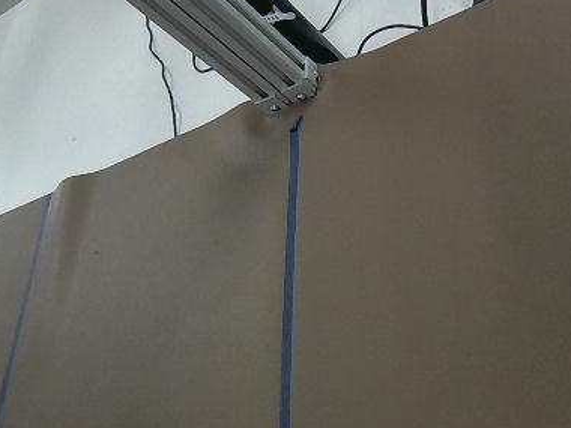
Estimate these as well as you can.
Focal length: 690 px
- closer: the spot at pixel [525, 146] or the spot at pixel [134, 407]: spot at pixel [525, 146]
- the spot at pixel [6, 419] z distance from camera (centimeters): 77.7
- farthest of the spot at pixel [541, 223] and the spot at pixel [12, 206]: spot at pixel [12, 206]
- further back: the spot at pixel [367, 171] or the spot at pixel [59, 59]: spot at pixel [59, 59]
